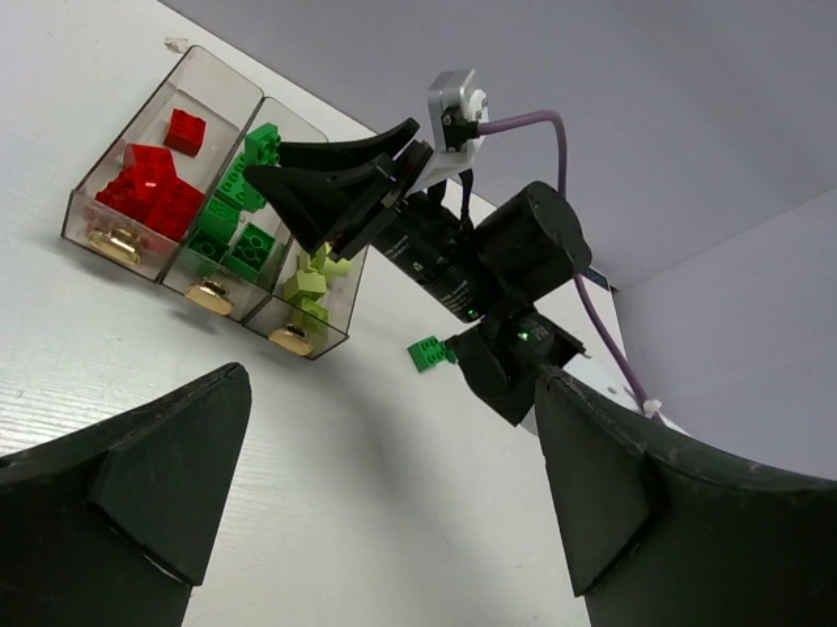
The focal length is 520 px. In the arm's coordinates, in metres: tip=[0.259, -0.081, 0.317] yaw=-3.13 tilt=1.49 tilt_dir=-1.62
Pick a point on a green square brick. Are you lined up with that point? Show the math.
Green square brick: at (219, 218)
Where the gripper would land if it went straight down: (115, 532)
Gap right in the picture: about -0.001 m
Gap up in the picture: about 0.259 m
Picture right, in the arm's axes = (cos(yaw), sin(yaw)) = (cos(-3.13), sin(-3.13)) = (-1.000, -0.012)
Picture up, in the arm's axes = (-sin(yaw), cos(yaw)) = (0.012, -1.000)
Move = gap right * picture right + gap up * picture up = -0.001 * (-1.000, -0.012) + 0.259 * (0.012, -1.000) = (0.004, -0.259) m
New position = tip + move = (0.259, -0.081) + (0.004, -0.259) = (0.263, -0.340) m
Distance to move = sqrt(0.004^2 + (-0.259)^2) = 0.259 m
Lined up (within 0.02 m)? 0.259 >= 0.02, so no
